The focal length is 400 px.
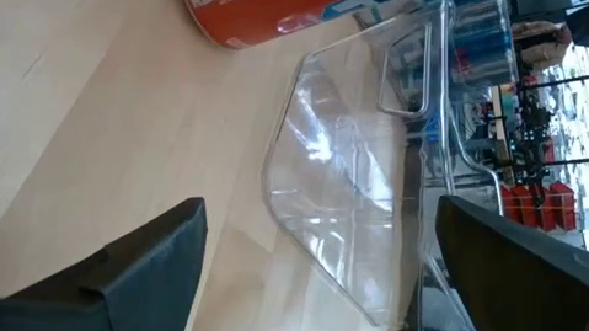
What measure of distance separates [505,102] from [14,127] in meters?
3.67

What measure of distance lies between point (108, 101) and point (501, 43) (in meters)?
0.44

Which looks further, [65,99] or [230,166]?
[230,166]

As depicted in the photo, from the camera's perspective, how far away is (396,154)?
0.49m

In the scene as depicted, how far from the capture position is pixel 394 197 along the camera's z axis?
1.507 feet

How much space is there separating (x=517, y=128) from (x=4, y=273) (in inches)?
147.23

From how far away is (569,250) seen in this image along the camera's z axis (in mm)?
75

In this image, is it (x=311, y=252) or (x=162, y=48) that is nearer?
(x=162, y=48)

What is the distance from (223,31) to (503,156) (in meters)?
3.49

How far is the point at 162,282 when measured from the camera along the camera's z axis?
7.7 cm

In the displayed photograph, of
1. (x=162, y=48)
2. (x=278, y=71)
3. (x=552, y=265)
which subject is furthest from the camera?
(x=278, y=71)

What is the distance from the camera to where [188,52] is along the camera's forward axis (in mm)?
198

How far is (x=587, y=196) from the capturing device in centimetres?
366.4

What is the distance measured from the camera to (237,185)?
22.0 centimetres

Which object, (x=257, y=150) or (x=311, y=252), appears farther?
(x=311, y=252)

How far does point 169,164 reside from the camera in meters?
0.18

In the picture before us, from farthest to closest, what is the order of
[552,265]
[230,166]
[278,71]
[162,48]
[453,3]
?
[453,3] → [278,71] → [230,166] → [162,48] → [552,265]

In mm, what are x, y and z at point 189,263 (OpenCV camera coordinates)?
(-24, 22, 91)

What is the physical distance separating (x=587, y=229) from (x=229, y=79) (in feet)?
14.78

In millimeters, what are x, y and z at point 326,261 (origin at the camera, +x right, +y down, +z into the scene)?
(23, 70, 298)

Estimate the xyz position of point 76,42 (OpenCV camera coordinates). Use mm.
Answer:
(-83, -47, 146)

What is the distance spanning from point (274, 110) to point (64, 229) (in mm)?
155

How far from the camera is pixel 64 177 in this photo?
0.14 meters
